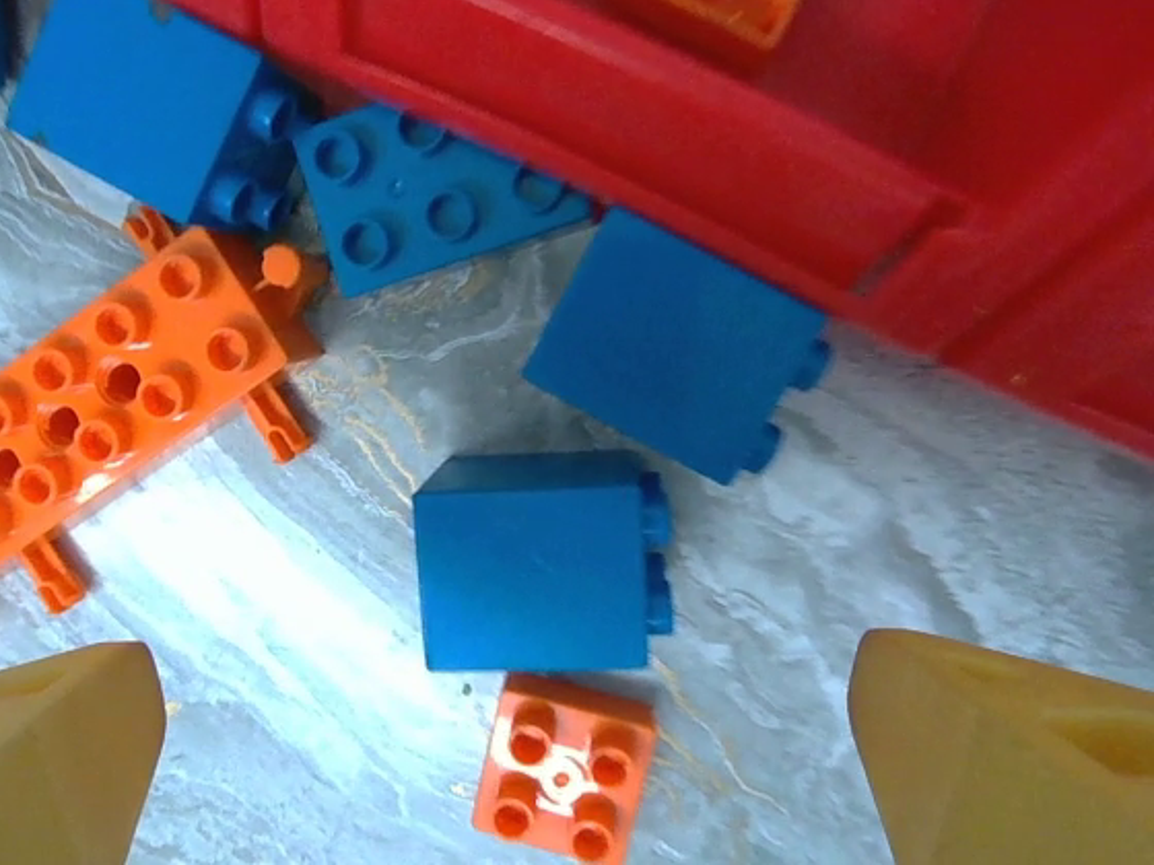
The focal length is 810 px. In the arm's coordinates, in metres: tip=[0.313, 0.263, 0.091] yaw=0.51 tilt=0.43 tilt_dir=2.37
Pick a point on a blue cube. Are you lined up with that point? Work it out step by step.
Blue cube: pixel (536, 561)
Going straight down, the gripper lands at: (537, 574)
Error right in the picture ≈ 0.000 m
Error up in the picture ≈ 0.002 m
Picture right, in the arm's axes = (cos(yaw), sin(yaw)) = (cos(0.51), sin(0.51)) = (0.873, 0.488)
Picture up, in the arm's axes = (-sin(yaw), cos(yaw)) = (-0.488, 0.873)
Move = error right · picture right + error up · picture up = 0.000 · (0.873, 0.488) + 0.002 · (-0.488, 0.873) = (-0.001, 0.002) m
Goal = tip + move = (0.313, 0.263) + (-0.001, 0.002) = (0.312, 0.265) m
Distance to move = √((-0.001)² + 0.002²) = 0.002 m
Lined up (within 0.02 m)? 0.002 < 0.02, so yes
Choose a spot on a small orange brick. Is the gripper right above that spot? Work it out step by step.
Small orange brick: pixel (563, 781)
Going straight down, the gripper lands at: (537, 574)
Error right in the picture ≈ 0.003 m
Error up in the picture ≈ -0.048 m
Picture right, in the arm's axes = (cos(yaw), sin(yaw)) = (cos(0.51), sin(0.51)) = (0.873, 0.488)
Picture up, in the arm's axes = (-sin(yaw), cos(yaw)) = (-0.488, 0.873)
Move = error right · picture right + error up · picture up = 0.003 · (0.873, 0.488) + (-0.048) · (-0.488, 0.873) = (0.026, -0.040) m
Goal = tip + move = (0.313, 0.263) + (0.026, -0.040) = (0.339, 0.223) m
Distance to move = √(0.026² + (-0.040)²) = 0.048 m
Lined up (within 0.02 m)? 0.048 ≥ 0.02, so no
